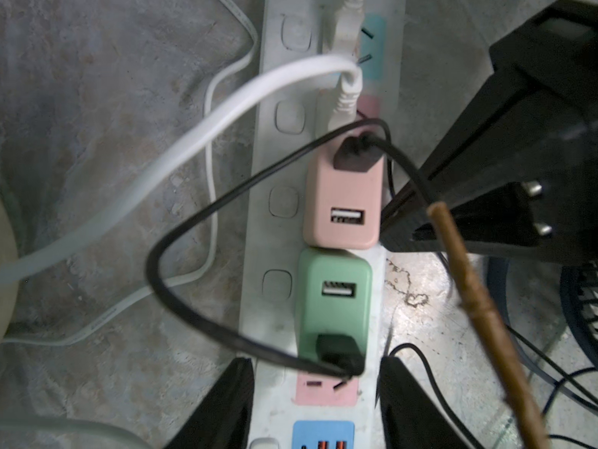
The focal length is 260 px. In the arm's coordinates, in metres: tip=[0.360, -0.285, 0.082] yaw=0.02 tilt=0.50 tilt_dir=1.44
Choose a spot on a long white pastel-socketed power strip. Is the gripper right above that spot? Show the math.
Long white pastel-socketed power strip: pixel (261, 228)
Going straight down, the gripper lands at: (316, 368)
Gap right in the image ≈ -0.026 m
Gap up in the image ≈ 0.050 m
Image right, in the arm's axes = (cos(yaw), sin(yaw)) = (cos(0.02), sin(0.02)) = (1.000, 0.020)
Image up, in the arm's axes = (-sin(yaw), cos(yaw)) = (-0.020, 1.000)
Move = gap right × image right + gap up × image up = -0.026 × (1.000, 0.020) + 0.050 × (-0.020, 1.000) = (-0.027, 0.049) m
New position = tip + move = (0.360, -0.285) + (-0.027, 0.049) = (0.333, -0.236) m
Distance to move = √((-0.027)² + 0.049²) = 0.056 m
Lined up (within 0.02 m)? 0.056 ≥ 0.02, so no
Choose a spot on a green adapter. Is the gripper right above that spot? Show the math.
Green adapter: pixel (335, 296)
Going straight down, the gripper lands at: (316, 368)
Gap right in the image ≈ 0.006 m
Gap up in the image ≈ 0.025 m
Image right, in the arm's axes = (cos(yaw), sin(yaw)) = (cos(0.02), sin(0.02)) = (1.000, 0.020)
Image up, in the arm's axes = (-sin(yaw), cos(yaw)) = (-0.020, 1.000)
Move = gap right × image right + gap up × image up = 0.006 × (1.000, 0.020) + 0.025 × (-0.020, 1.000) = (0.005, 0.025) m
New position = tip + move = (0.360, -0.285) + (0.005, 0.025) = (0.365, -0.260) m
Distance to move = √(0.005² + 0.025²) = 0.025 m
Lined up (within 0.02 m)? 0.025 ≥ 0.02, so no
